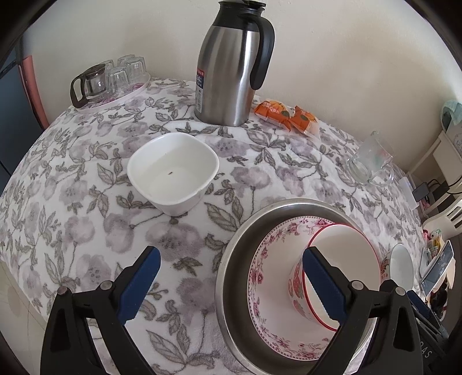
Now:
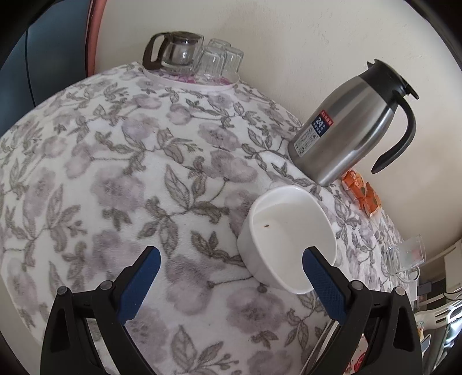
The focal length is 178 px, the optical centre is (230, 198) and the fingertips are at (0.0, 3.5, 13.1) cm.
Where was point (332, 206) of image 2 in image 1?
[246, 138]
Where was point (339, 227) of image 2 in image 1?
[257, 152]
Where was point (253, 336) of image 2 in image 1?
[174, 264]
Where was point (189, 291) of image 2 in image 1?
[119, 235]
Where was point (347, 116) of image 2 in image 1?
[217, 59]
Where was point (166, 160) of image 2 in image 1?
[96, 161]
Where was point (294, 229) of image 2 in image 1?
[189, 165]
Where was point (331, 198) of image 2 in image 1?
[243, 131]
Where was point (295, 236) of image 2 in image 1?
[193, 169]
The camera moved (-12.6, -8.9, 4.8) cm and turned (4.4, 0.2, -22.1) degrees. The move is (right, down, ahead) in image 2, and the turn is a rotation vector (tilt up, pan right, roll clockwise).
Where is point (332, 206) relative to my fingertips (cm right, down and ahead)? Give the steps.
Match in image 1: (246, 138)
Lens distortion: too large to triangulate
Depth ≈ 29.2 cm
Right of the camera ≈ 19.0 cm
Down from the camera ≈ 1.6 cm
Offset = (right, down, depth) − fingertips = (19.0, 1.6, 29.2) − (0.0, 3.5, 13.1) = (19.0, -1.9, 16.1) cm
Between the fingers? no
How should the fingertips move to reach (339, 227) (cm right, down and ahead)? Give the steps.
Match in image 1: (257, 152)
Lens distortion: too large to triangulate
Depth ≈ 27.8 cm
Right of the camera ≈ 20.0 cm
Down from the camera ≈ 5.4 cm
Offset = (right, down, depth) − fingertips = (20.0, 5.4, 27.8) − (0.0, 3.5, 13.1) = (20.0, 1.9, 14.7) cm
Between the fingers? no
